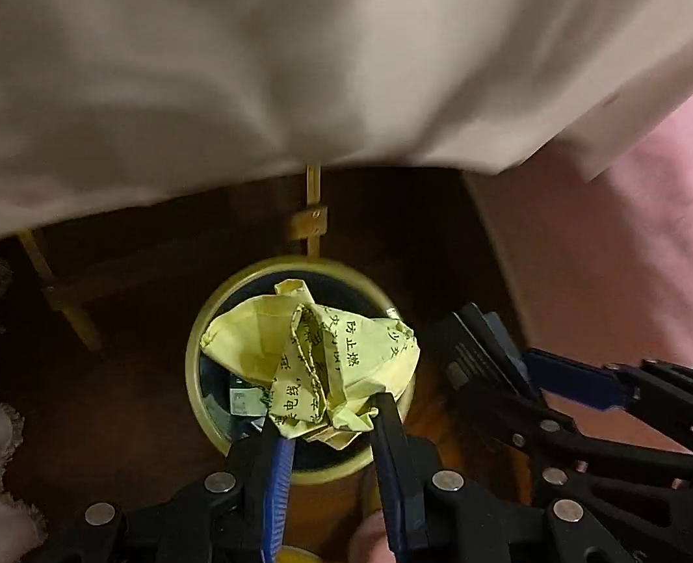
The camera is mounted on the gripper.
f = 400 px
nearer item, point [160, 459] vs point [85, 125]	Point [85, 125]
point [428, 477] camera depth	3.1 inches
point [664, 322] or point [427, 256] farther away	Point [427, 256]
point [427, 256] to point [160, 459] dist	22.5 inches
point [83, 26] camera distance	2.9 inches
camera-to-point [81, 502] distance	19.1 inches
